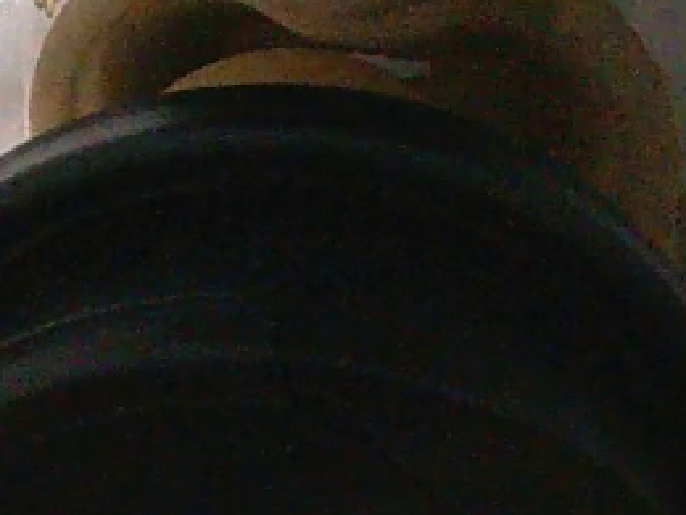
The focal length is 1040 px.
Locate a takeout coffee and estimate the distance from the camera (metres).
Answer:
(288, 487), 0.071 metres

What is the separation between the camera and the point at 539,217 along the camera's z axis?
7.9 cm

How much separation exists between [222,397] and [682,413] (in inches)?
1.63

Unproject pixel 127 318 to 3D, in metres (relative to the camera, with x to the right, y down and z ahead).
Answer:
(-0.015, 0.004, 0.070)

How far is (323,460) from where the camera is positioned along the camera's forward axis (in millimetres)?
70

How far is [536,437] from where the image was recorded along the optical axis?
0.070 metres

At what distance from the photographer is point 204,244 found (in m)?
0.076

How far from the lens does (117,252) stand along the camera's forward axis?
0.252 feet

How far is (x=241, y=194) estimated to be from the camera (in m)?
0.079

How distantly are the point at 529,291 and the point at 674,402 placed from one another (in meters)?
0.017

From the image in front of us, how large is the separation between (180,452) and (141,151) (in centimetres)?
2.3

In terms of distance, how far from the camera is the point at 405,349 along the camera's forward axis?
69 millimetres

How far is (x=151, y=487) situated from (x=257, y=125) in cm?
2.7

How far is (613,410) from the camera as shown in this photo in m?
0.080

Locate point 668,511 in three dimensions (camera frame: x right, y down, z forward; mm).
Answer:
(25, 19, 80)

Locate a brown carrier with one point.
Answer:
(339, 25)
